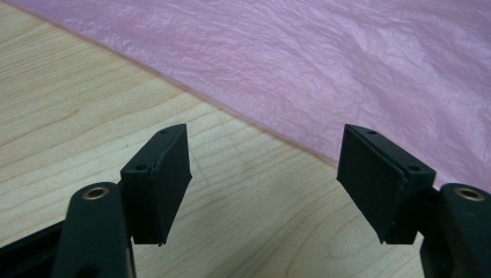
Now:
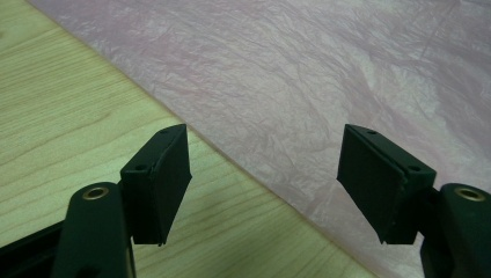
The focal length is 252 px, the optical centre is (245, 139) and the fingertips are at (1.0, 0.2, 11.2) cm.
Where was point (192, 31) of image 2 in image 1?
[195, 20]
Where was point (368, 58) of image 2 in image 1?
[357, 25]
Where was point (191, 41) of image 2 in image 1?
[196, 28]
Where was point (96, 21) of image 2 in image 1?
[102, 20]
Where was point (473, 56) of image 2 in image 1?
[443, 12]
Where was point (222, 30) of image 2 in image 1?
[223, 16]
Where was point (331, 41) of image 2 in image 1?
[321, 14]
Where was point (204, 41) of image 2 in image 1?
[208, 27]
